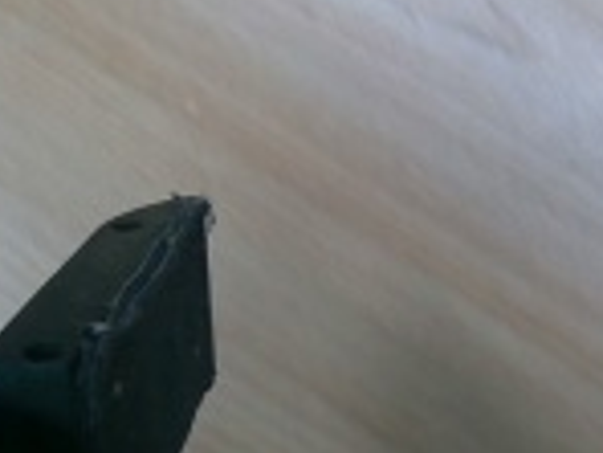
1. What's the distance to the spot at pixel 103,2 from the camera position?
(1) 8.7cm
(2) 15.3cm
2
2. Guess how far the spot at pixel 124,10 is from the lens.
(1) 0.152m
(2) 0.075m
1
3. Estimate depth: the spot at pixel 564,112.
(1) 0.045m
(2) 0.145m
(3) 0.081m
2
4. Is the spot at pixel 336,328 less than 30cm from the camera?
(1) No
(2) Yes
2
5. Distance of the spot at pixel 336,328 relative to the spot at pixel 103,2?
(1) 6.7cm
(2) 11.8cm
1
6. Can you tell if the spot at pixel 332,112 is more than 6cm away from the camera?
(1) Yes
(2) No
1
